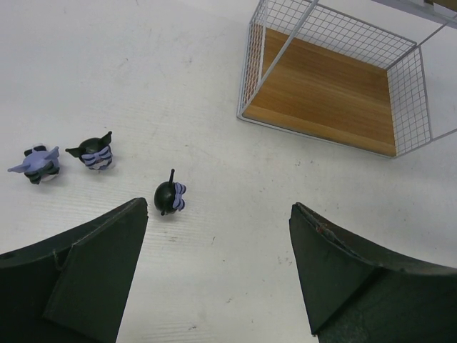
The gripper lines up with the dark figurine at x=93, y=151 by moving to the left.
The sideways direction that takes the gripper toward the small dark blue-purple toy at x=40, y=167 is left.
